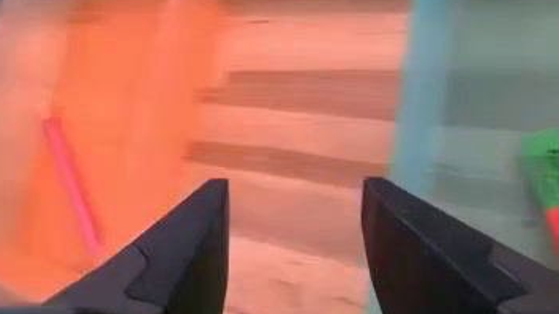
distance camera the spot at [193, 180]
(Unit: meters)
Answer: 0.368 meters.
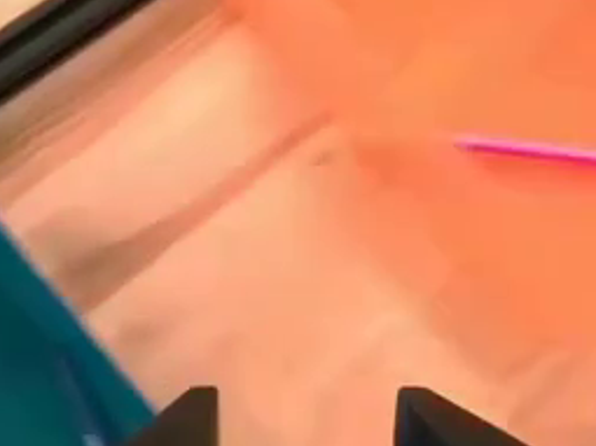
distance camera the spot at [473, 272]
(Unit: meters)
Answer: 0.355 meters.
